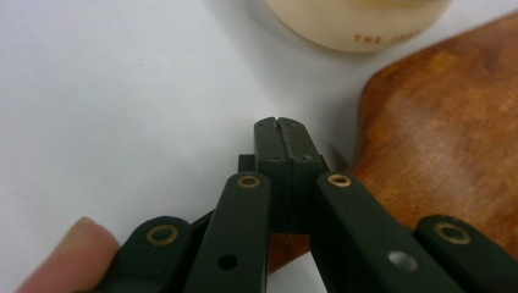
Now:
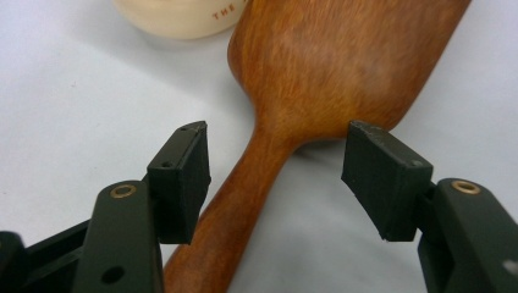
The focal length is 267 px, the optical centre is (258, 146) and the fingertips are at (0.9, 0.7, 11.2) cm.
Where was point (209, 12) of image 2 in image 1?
[354, 32]
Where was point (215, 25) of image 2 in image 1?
[348, 44]
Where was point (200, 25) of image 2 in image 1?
[336, 36]
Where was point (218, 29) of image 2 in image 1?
[343, 49]
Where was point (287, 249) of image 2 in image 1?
out of view
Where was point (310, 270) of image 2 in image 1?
out of view
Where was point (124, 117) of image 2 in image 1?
[177, 75]
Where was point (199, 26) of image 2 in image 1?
[334, 36]
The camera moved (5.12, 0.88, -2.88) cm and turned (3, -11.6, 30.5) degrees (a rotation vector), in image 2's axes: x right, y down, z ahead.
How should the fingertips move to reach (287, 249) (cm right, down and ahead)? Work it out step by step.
In image 1: out of view, so can't triangulate
Depth ~ 12.4 cm
Right of the camera = (x - centre x) * depth / focal length = (287 - 258) * 12.4 / 267 = 1.3 cm
Down from the camera = (y - centre y) * depth / focal length = (249 - 146) * 12.4 / 267 = 4.8 cm
From the fingertips = (right, down, depth) - fingertips = (1.3, 4.8, 12.4) - (0.9, 0.7, 11.2) = (0.4, 4.1, 1.2) cm
Between the fingers? no
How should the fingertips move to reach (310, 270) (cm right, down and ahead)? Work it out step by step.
In image 1: out of view, so can't triangulate
Depth ~ 12.0 cm
Right of the camera = (x - centre x) * depth / focal length = (310 - 258) * 12.0 / 267 = 2.3 cm
Down from the camera = (y - centre y) * depth / focal length = (270 - 146) * 12.0 / 267 = 5.6 cm
From the fingertips = (right, down, depth) - fingertips = (2.3, 5.6, 12.0) - (0.9, 0.7, 11.2) = (1.4, 4.9, 0.8) cm
Between the fingers? no
